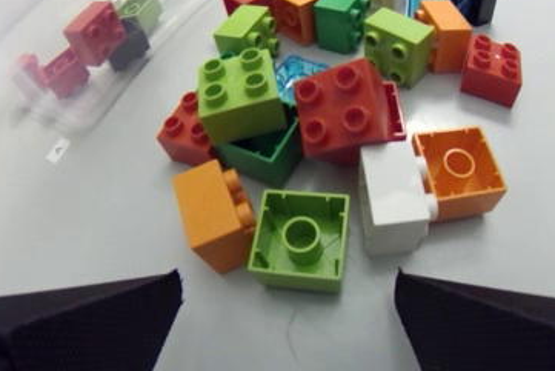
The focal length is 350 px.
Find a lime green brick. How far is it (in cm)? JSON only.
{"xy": [299, 237], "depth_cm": 12.9}
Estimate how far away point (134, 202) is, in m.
0.16
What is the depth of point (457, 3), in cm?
18.6
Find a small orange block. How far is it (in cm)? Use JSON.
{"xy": [214, 202], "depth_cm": 11.9}
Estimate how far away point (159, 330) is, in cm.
8.8
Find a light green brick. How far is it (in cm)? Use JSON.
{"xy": [248, 30], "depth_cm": 16.9}
